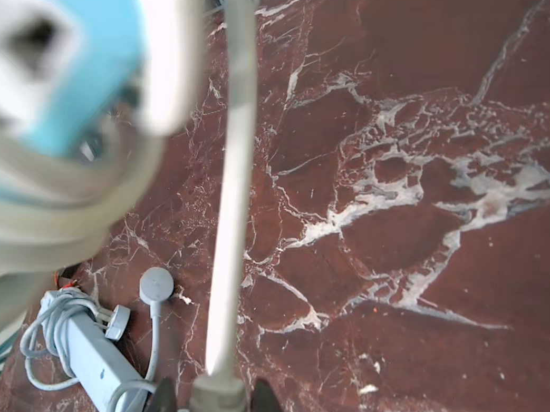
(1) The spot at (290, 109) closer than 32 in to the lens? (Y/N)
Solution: Y.
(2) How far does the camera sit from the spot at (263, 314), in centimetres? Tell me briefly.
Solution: The range from the camera to the spot at (263, 314) is 30.6 cm.
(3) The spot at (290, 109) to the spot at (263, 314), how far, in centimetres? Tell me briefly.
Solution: The spot at (263, 314) lies at a distance from the spot at (290, 109) of about 19.5 cm.
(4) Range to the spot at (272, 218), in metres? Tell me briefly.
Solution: The spot at (272, 218) lies at roughly 0.338 m from the camera.
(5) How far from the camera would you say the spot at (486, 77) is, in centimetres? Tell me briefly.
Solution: The spot at (486, 77) is at a depth of 27.4 cm.
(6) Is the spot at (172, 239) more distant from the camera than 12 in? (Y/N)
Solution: Y.
